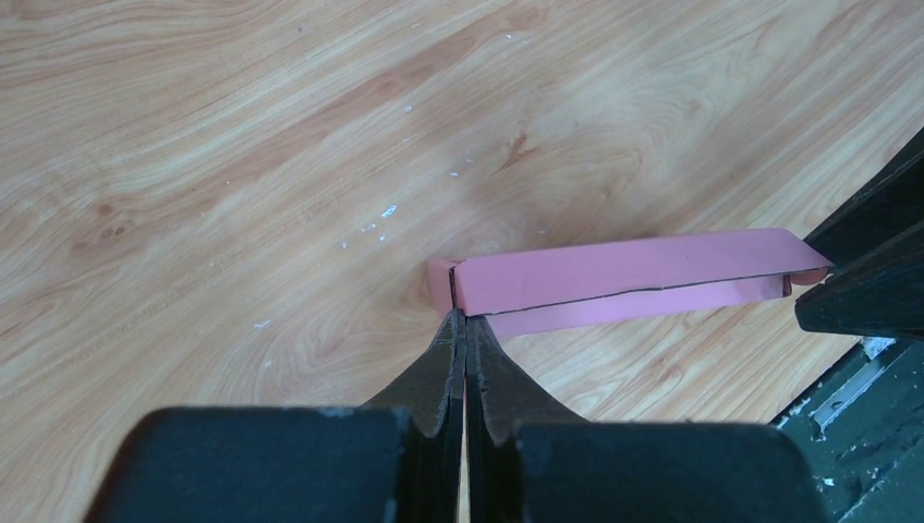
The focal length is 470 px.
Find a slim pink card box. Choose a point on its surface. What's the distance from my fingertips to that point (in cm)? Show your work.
Where the fingertips would meet: at (465, 321), depth ≈ 14.9 cm
Slim pink card box: at (552, 289), depth ≈ 14.4 cm
Forward = object depth - fingertip depth = 14.4 - 14.9 = -0.5 cm
Right of the fingertips ≈ 2.7 cm
Down from the fingertips ≈ -1.0 cm
Total distance = sqrt(forward^2 + right^2 + down^2) = sqrt((-0.5)^2 + 2.7^2 + (-1.0)^2) = 2.9 cm
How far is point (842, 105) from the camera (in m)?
0.29
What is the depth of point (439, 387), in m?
0.09
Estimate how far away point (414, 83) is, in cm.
23.9
